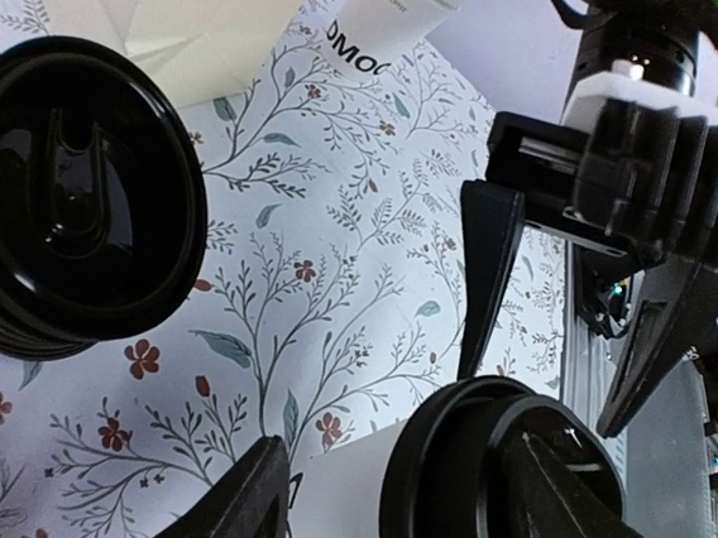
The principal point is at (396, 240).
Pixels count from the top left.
How is the lid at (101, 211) positioned relative to the camera? Give its x, y, z in inches, where the axes are x right, y down, z forward. -> [-3.6, -0.3, 4.4]
